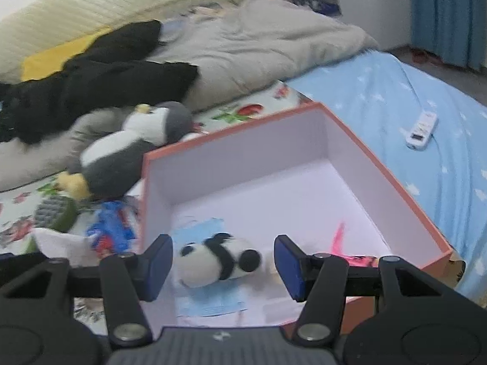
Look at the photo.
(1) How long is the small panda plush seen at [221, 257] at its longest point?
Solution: 9.9 cm
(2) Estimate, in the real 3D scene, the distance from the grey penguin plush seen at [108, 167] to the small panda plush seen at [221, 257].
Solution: 29.3 cm
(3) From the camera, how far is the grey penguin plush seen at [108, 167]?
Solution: 55.4 cm
